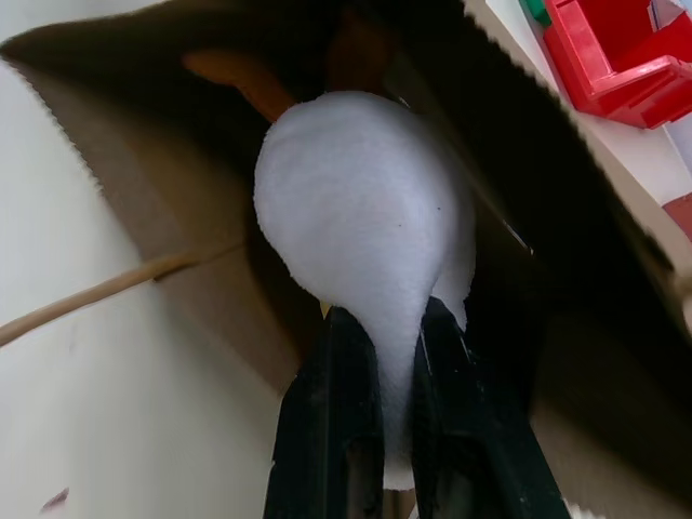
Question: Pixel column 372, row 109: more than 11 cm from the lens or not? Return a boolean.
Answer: false

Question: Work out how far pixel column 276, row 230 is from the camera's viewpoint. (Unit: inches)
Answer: about 3.5 in

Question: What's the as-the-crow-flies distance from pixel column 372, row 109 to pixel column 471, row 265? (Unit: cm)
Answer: about 4.0 cm

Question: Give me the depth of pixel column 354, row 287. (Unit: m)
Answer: about 0.074 m

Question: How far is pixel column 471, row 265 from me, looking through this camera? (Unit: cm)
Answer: about 9.5 cm

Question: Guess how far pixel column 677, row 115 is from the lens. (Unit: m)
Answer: about 0.454 m

